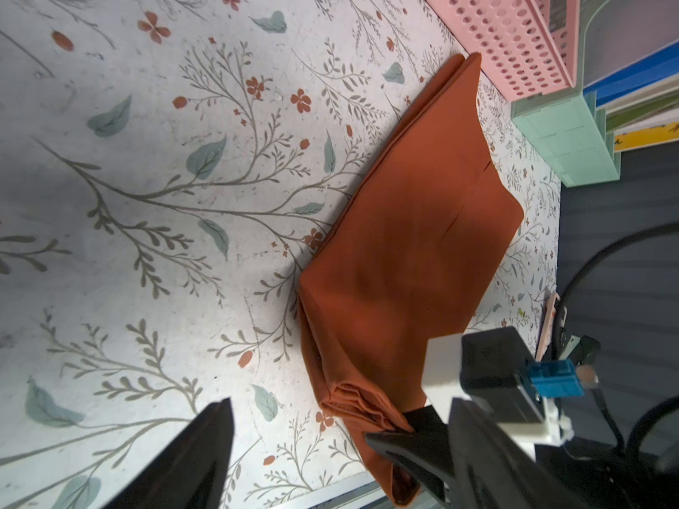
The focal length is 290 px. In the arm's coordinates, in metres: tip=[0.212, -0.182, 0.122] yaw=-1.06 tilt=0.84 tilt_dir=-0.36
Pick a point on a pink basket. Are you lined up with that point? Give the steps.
Pink basket: pixel (500, 29)
Going straight down, the gripper lands at: (225, 346)
Error right in the picture ≈ 0.288 m
Error up in the picture ≈ 0.296 m
Picture right, in the arm's axes = (cos(yaw), sin(yaw)) = (cos(-1.06), sin(-1.06)) = (0.489, -0.872)
Picture up, in the arm's axes = (-sin(yaw), cos(yaw)) = (0.872, 0.489)
Move = error right × picture right + error up × picture up = 0.288 × (0.489, -0.872) + 0.296 × (0.872, 0.489) = (0.399, -0.106) m
Goal = tip + move = (0.212, -0.182) + (0.399, -0.106) = (0.611, -0.288) m
Distance to move = √(0.399² + (-0.106)²) = 0.413 m
Lined up (within 0.02 m)? 0.413 ≥ 0.02, so no
